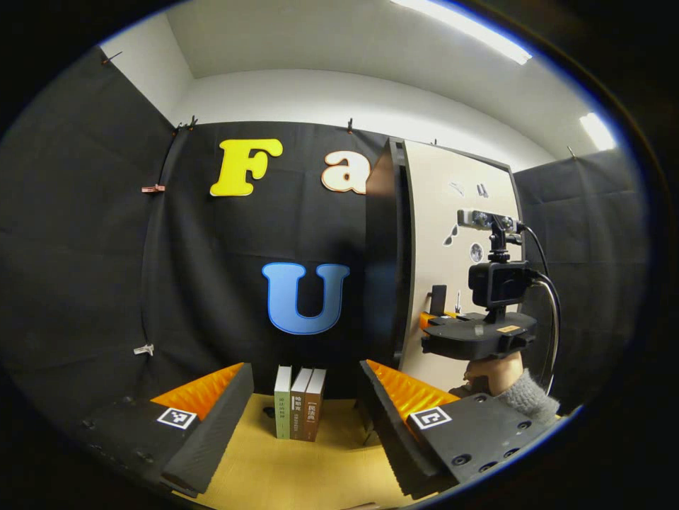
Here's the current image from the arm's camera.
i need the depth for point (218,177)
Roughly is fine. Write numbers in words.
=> thirty-one inches
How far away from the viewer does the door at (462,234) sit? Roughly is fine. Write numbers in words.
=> nineteen inches
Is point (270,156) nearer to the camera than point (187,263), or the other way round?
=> point (187,263)
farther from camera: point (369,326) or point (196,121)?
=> point (196,121)
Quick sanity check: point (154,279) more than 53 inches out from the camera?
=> no
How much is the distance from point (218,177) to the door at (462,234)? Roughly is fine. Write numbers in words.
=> thirty-five inches
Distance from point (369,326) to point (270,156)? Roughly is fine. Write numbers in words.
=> thirty-three inches
